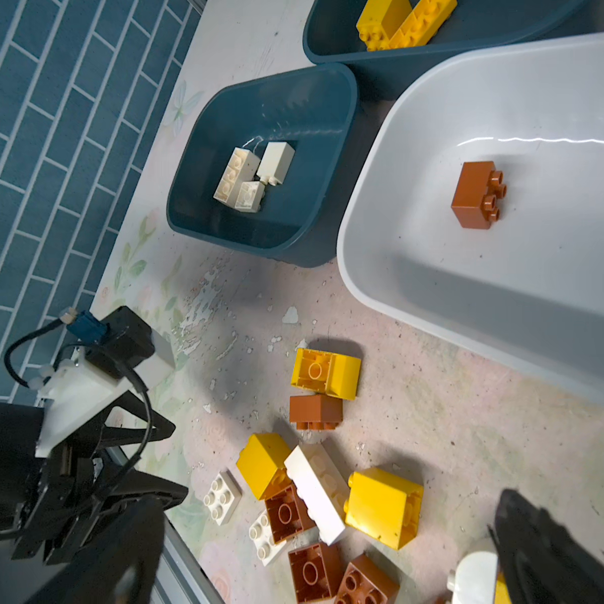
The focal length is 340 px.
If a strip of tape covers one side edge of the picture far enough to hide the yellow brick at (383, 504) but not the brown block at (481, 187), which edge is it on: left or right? left
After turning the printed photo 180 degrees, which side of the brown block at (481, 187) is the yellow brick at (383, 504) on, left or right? right
